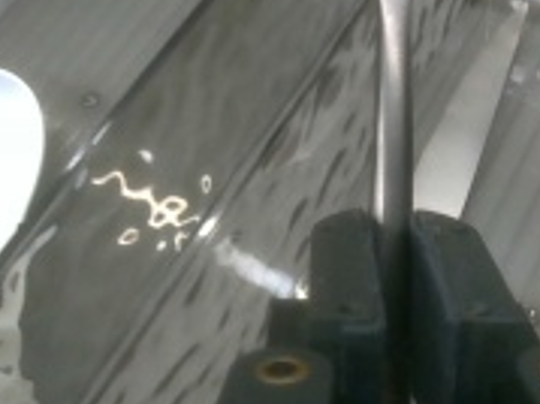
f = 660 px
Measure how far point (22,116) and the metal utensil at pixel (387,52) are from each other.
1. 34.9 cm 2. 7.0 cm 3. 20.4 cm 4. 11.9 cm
3
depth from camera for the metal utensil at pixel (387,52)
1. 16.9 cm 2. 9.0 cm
2
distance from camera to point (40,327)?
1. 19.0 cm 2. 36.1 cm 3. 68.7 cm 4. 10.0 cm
1
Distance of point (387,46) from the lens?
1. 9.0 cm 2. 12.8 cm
1
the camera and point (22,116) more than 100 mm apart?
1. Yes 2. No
1
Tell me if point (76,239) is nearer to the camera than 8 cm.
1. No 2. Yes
1
